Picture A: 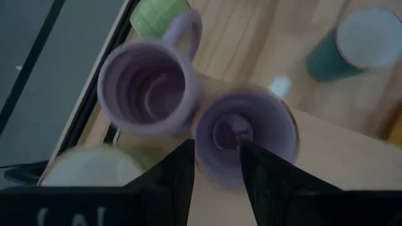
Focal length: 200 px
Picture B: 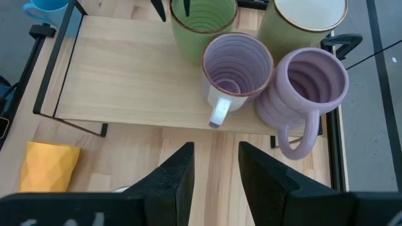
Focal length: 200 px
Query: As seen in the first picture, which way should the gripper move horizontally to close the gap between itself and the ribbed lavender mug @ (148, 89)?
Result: left
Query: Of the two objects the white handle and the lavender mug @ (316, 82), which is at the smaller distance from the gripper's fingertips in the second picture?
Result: the white handle
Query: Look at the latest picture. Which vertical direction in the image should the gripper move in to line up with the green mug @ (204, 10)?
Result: up
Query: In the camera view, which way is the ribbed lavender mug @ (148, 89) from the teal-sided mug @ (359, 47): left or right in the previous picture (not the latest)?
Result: left
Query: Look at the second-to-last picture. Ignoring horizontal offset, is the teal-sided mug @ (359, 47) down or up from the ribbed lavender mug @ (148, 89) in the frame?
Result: up
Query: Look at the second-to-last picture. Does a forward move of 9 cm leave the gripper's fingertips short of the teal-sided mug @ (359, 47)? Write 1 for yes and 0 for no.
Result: 1
